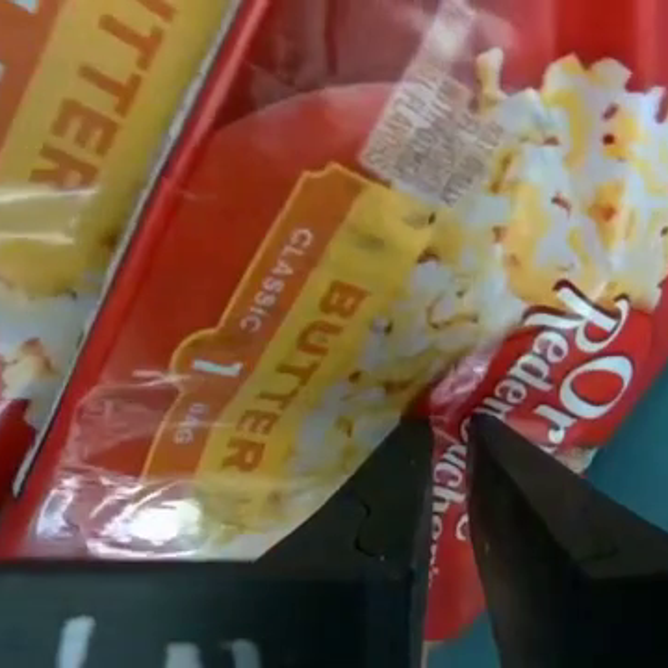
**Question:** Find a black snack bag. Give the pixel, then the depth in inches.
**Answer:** Not in this picture.

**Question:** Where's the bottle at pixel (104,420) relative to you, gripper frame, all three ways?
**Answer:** Bottle not found.

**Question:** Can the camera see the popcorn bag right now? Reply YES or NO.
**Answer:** YES.

